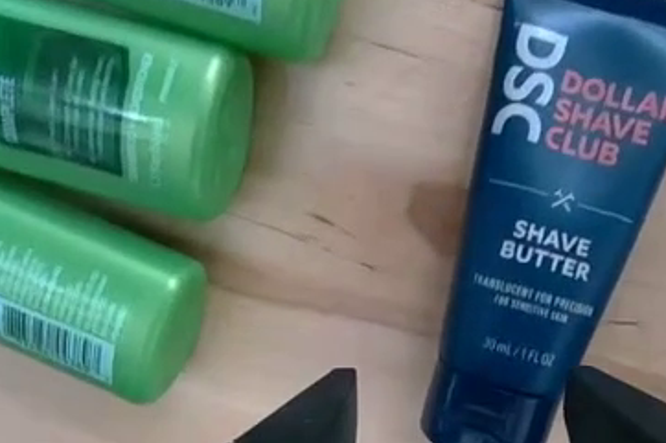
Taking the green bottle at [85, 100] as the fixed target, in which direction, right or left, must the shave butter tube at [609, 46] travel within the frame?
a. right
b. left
b.

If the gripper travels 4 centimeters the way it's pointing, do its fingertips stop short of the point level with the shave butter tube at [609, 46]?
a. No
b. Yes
a.

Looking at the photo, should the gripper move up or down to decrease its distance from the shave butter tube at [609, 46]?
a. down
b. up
b.

